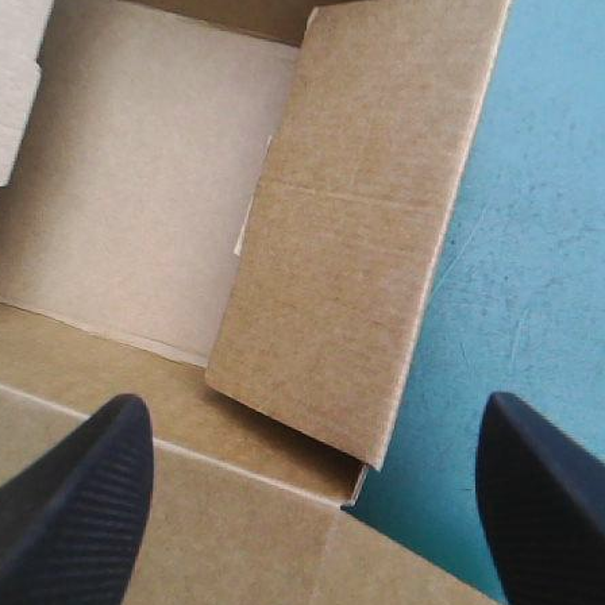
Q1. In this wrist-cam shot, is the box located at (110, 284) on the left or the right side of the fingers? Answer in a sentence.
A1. In the photo, the box located at (110, 284) is found to the left of the gripper.

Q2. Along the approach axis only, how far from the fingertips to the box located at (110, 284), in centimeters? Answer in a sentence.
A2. Measured along the approach axis, the fingertips are short of the box located at (110, 284) by 22.9 cm.

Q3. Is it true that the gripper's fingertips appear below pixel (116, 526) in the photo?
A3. No.

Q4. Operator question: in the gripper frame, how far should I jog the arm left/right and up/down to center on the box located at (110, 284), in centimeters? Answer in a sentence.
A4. To line the gripper up with the box located at (110, 284) in its own frame, it should move 10.6 cm left and 6.3 cm down.

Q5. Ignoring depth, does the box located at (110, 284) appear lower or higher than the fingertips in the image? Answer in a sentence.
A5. The box located at (110, 284) is higher in the image.

